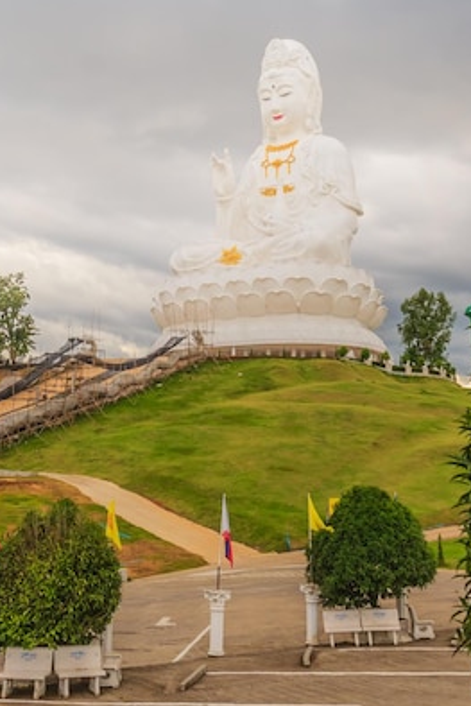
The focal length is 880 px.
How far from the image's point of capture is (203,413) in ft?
120

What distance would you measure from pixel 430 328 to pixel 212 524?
4041 cm

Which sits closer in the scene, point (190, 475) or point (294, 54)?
point (190, 475)

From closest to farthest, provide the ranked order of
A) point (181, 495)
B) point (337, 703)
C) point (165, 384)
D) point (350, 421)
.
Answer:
1. point (337, 703)
2. point (181, 495)
3. point (350, 421)
4. point (165, 384)

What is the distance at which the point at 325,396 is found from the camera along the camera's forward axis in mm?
38828

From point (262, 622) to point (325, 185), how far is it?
39.0 m

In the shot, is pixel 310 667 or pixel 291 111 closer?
pixel 310 667

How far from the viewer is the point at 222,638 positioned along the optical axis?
535 inches

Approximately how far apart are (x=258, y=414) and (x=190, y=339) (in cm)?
1774

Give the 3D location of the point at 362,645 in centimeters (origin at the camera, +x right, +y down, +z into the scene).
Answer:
(186, 428, 1345)

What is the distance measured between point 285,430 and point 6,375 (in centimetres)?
2588

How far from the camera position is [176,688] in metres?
10.8

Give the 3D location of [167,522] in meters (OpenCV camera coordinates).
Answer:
(-1.97, 4.84, 25.85)

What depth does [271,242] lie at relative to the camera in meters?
51.7

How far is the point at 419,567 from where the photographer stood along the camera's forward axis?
13.8 metres

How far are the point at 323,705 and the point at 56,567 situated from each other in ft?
11.2

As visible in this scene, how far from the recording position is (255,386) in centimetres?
4260

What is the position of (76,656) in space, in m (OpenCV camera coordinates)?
(-1.89, 3.58, 10.74)

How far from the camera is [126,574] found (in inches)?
822

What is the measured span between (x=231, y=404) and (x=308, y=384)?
6.15 meters

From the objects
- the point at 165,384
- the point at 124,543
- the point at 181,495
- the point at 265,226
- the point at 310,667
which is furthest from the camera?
the point at 265,226

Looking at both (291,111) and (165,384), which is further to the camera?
(291,111)

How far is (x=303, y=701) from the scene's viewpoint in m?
10.2
